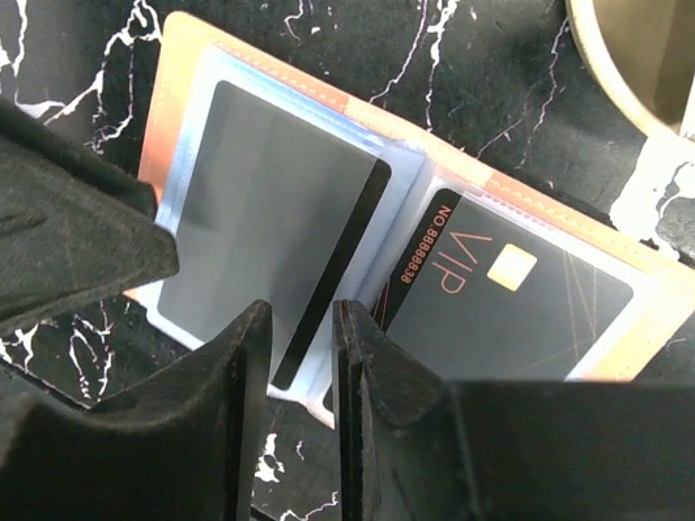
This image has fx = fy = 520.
Query: Estimate the distance between the camera and point (669, 221). Report lengths in centimeters.
Result: 12.8 cm
Query: Estimate the distance between the camera and point (149, 333). Report lengths in centimeters.
Result: 20.0 cm
Query: Estimate the distance between the camera and point (162, 55). Report lengths in centimeters.
Result: 15.3 cm
Query: Estimate the distance between the camera and point (652, 105). Report lengths in centimeters.
Result: 11.9 cm
Query: Estimate the distance between the camera and point (60, 281). Report lengths in centimeters.
Result: 12.0 cm
Query: Estimate the distance between the camera and point (259, 503). Report lengths in centimeters.
Result: 21.7 cm
Query: Are the camera and point (76, 321) less than 43 cm apart?
Result: Yes
